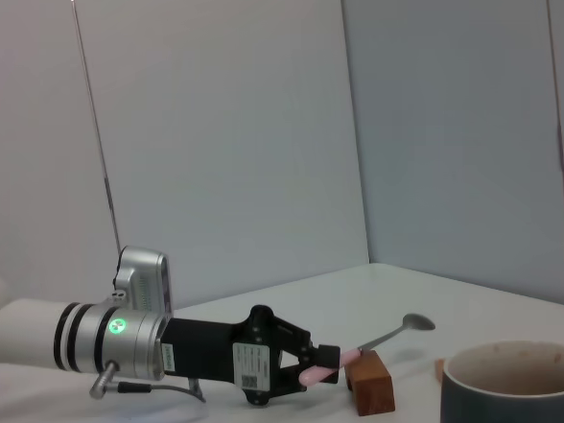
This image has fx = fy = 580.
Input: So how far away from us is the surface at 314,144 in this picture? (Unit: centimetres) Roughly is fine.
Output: roughly 94 cm
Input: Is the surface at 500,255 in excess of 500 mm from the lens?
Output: yes
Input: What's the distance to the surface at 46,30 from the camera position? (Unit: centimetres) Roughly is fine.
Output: roughly 77 cm
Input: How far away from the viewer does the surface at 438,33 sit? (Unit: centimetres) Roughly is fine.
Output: roughly 77 cm
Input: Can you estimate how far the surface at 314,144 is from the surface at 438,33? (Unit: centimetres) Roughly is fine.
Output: roughly 26 cm
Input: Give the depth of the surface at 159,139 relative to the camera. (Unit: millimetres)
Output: roughly 839 mm
